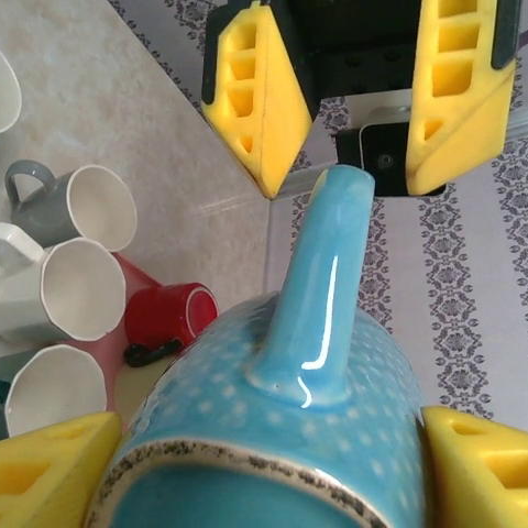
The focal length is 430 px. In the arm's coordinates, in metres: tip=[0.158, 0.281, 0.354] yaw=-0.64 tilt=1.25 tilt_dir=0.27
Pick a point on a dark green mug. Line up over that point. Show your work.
Dark green mug: pixel (23, 391)
Spot straight below the gripper: (257, 432)
Offset right in the image: about 0.128 m, after correcting for the viewing angle (in raw pixels, the point is left of the landing spot)
Offset up in the image: about 0.039 m
Image right, in the arm's axes = (cos(yaw), sin(yaw)) = (cos(-0.64), sin(-0.64)) = (0.802, -0.597)
Image up, in the arm's axes = (-sin(yaw), cos(yaw)) = (0.597, 0.802)
Move = offset right * image right + offset up * image up = 0.128 * (0.802, -0.597) + 0.039 * (0.597, 0.802) = (0.126, -0.045) m
Goal = tip + move = (0.158, 0.281) + (0.126, -0.045) = (0.284, 0.236) m
Length of the move = sqrt(0.126^2 + (-0.045)^2) = 0.134 m
Already lined up (within 0.02 m)? 0.134 >= 0.02, so no
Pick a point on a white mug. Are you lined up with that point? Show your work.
White mug: pixel (56, 288)
Spot straight below the gripper: (257, 432)
Offset right in the image: about 0.140 m, after correcting for the viewing angle (in raw pixels, the point is left of the landing spot)
Offset up in the image: about 0.127 m
Image right, in the arm's axes = (cos(yaw), sin(yaw)) = (cos(-0.64), sin(-0.64)) = (0.802, -0.597)
Image up, in the arm's axes = (-sin(yaw), cos(yaw)) = (0.597, 0.802)
Move = offset right * image right + offset up * image up = 0.140 * (0.802, -0.597) + 0.127 * (0.597, 0.802) = (0.188, 0.018) m
Goal = tip + move = (0.158, 0.281) + (0.188, 0.018) = (0.346, 0.299) m
Length of the move = sqrt(0.188^2 + 0.018^2) = 0.189 m
Lined up (within 0.02 m)? 0.189 >= 0.02, so no
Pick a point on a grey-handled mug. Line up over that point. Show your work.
Grey-handled mug: pixel (84, 204)
Spot straight below the gripper: (257, 432)
Offset right in the image: about 0.157 m, after correcting for the viewing angle (in raw pixels, the point is left of the landing spot)
Offset up in the image: about 0.223 m
Image right, in the arm's axes = (cos(yaw), sin(yaw)) = (cos(-0.64), sin(-0.64)) = (0.802, -0.597)
Image up, in the arm's axes = (-sin(yaw), cos(yaw)) = (0.597, 0.802)
Move = offset right * image right + offset up * image up = 0.157 * (0.802, -0.597) + 0.223 * (0.597, 0.802) = (0.259, 0.085) m
Goal = tip + move = (0.158, 0.281) + (0.259, 0.085) = (0.417, 0.366) m
Length of the move = sqrt(0.259^2 + 0.085^2) = 0.273 m
Already lined up (within 0.02 m)? 0.273 >= 0.02, so no
